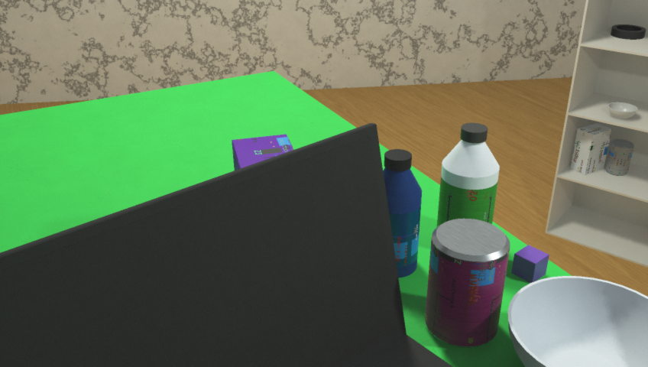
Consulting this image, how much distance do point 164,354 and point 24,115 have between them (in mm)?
904

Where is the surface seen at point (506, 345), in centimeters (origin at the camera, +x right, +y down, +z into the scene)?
(18.2, 16.1, 63.3)

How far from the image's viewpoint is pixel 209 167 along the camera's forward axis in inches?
39.37

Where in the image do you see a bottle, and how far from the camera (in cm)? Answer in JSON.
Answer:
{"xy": [468, 178], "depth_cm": 72.2}

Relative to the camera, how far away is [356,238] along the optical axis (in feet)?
1.880

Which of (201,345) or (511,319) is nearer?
(201,345)

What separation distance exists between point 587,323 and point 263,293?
339mm

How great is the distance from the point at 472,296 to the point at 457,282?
0.020 meters

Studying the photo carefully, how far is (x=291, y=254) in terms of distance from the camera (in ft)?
1.735

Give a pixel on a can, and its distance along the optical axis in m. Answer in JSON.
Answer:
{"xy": [466, 281], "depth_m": 0.589}

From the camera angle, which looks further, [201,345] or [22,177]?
[22,177]

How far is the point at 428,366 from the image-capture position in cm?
59.1

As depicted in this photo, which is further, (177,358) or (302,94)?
(302,94)

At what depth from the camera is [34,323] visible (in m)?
0.405

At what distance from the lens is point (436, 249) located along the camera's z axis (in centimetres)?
60.0

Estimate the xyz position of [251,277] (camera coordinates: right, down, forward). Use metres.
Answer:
(-0.058, 0.075, 0.506)

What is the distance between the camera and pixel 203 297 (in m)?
0.481

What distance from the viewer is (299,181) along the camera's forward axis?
1.719 ft

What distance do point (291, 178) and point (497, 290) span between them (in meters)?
0.236

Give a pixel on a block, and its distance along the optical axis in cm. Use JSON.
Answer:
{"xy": [529, 264], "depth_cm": 71.5}
